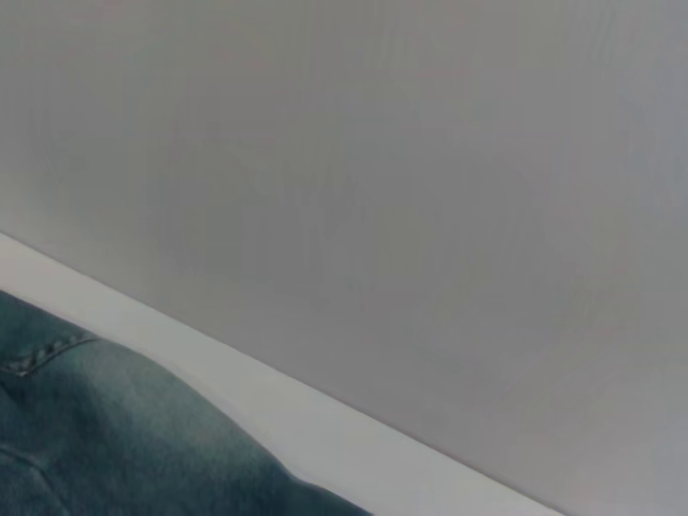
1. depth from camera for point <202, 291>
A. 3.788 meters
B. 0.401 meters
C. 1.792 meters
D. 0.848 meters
B
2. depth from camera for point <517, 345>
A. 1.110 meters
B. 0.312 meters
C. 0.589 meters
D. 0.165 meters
B
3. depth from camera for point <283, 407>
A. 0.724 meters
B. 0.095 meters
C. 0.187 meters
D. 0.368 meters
D
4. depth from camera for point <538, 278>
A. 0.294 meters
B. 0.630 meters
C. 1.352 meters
A
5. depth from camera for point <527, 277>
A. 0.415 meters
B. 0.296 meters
B
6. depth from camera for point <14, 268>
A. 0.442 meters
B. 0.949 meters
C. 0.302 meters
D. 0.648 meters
A
